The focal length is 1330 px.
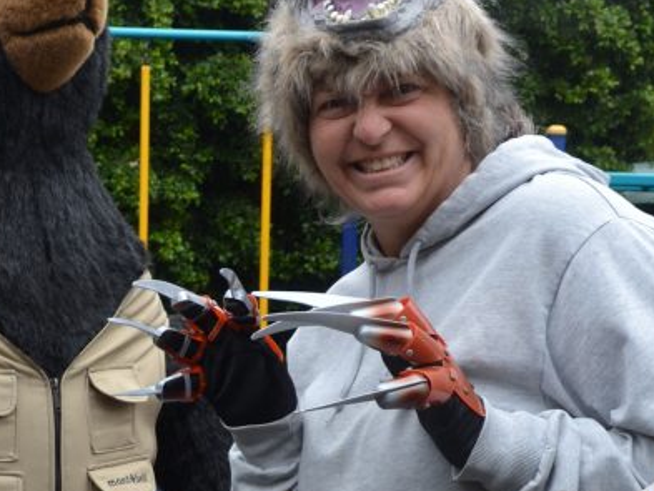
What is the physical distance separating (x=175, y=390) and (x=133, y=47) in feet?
20.2

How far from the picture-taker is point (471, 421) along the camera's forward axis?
4.37ft

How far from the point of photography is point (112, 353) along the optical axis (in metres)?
2.49

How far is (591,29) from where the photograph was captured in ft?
28.5

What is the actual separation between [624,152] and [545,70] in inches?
33.7

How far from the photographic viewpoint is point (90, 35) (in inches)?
102

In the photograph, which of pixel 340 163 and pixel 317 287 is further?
pixel 317 287

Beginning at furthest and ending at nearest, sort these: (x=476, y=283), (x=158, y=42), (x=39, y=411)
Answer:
(x=158, y=42) > (x=39, y=411) > (x=476, y=283)

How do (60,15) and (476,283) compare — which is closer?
(476,283)

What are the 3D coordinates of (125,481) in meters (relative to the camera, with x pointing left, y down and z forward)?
(0.38, 0.44, 2.47)

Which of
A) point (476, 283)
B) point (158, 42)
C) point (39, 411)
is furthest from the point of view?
point (158, 42)

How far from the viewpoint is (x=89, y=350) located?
8.05ft

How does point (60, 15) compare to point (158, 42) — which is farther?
point (158, 42)

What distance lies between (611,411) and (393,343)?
0.84 ft

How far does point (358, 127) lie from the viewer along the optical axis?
1535mm

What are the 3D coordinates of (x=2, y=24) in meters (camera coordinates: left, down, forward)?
(0.62, -0.42, 2.51)

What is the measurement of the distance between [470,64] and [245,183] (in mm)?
6785

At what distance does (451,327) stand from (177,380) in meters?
0.33

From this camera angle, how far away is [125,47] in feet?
24.5

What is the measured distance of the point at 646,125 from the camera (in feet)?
30.2

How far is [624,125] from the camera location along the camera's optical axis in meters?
9.16

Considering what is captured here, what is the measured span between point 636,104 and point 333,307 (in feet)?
26.2

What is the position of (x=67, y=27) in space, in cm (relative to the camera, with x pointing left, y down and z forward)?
(50, -42, 252)
